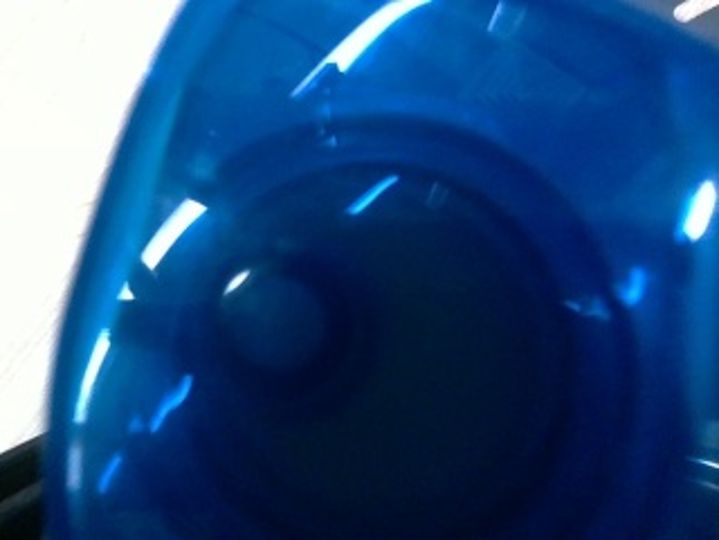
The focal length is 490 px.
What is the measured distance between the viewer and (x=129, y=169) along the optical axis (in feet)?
0.65

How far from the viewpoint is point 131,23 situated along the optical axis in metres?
0.21

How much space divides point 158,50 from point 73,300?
0.11 metres

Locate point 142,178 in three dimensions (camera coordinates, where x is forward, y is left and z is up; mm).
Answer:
(197, 91, 38)

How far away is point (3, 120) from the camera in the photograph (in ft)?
0.66

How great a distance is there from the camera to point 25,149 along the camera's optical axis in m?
0.20

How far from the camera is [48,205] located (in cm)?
19.6

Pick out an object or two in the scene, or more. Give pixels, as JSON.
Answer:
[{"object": "blue cap", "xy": [407, 280]}]

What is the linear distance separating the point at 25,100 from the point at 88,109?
3.0 cm

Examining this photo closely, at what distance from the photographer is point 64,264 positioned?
0.19 m

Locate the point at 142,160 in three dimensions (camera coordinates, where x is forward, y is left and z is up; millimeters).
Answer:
(199, 92, 46)

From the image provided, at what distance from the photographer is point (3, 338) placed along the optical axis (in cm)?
18.6

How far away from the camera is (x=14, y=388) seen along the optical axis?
183mm
